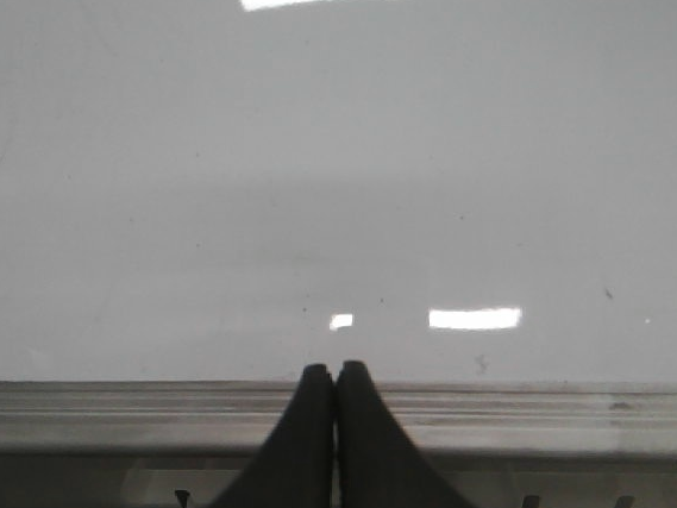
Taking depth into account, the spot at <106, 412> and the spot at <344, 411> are 0.104 meters apart.
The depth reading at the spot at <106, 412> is 0.168 meters.
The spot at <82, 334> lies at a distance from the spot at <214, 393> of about 0.044 meters.
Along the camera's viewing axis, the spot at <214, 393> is 0.168 meters out.
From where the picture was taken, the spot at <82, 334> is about 0.174 meters away.
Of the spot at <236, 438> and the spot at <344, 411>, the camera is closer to the spot at <344, 411>.
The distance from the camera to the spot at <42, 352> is 0.175 meters.
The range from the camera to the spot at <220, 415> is 0.166 meters.
